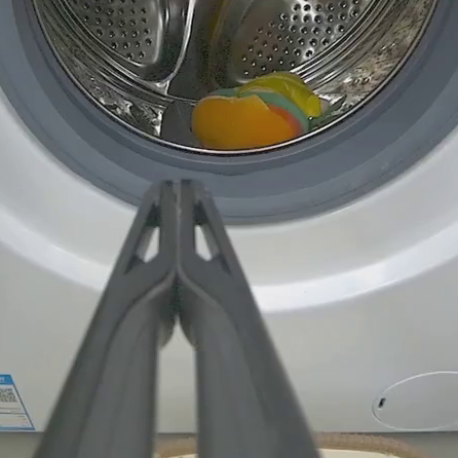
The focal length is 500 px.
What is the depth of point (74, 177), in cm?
38.5
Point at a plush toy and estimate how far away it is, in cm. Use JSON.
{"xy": [254, 115], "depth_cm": 58.1}
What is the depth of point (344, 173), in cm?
37.2
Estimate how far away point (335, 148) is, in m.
0.407
